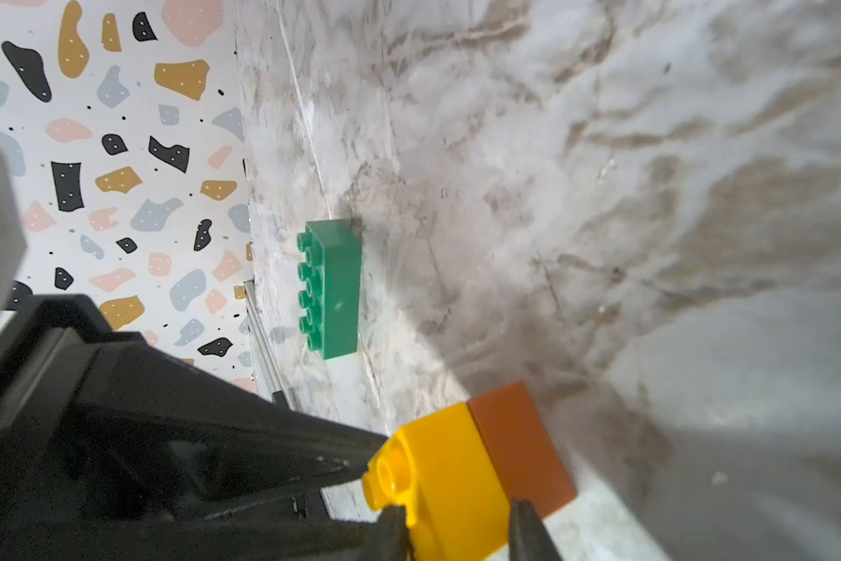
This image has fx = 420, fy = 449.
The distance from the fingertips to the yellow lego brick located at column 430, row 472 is 1.3 centimetres.
